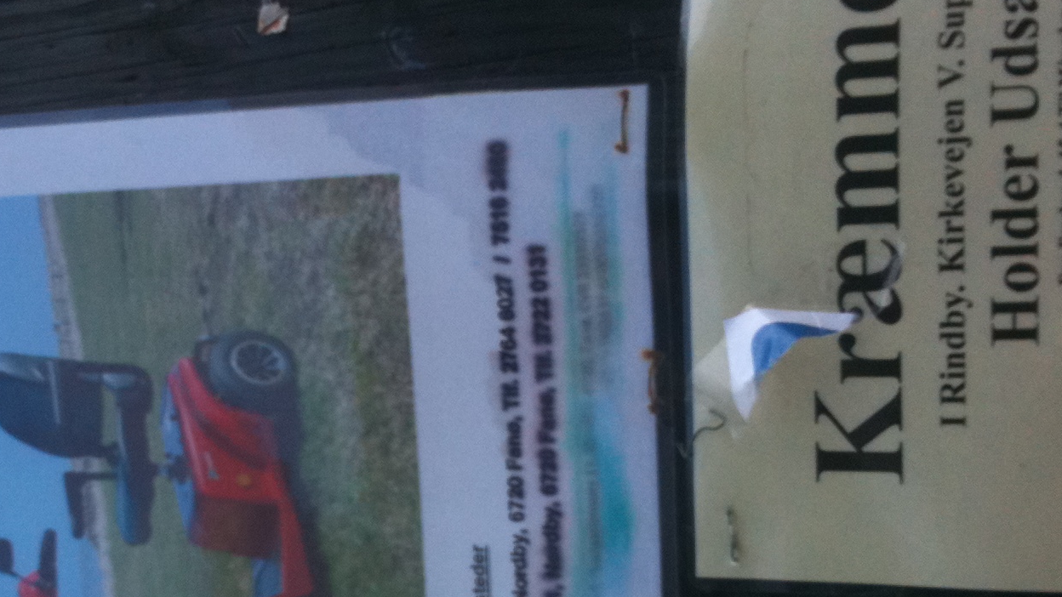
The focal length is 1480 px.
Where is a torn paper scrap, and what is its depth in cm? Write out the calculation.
Location: (770, 343)
Edges: (728, 372), (850, 311)
Size in pixels = sqrt((850 - 728)^2 + (372 - 311)^2) = 136 px
Actual size ≈ 3.5 cm
Distance from the camera = focal length * actual size / size in pixels = 1480 * 3.5 / 136 = 38.1 cm
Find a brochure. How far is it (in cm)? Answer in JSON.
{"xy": [174, 514], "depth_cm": 44.0}
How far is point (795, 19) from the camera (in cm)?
37.7
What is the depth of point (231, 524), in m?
0.434
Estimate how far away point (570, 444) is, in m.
0.405
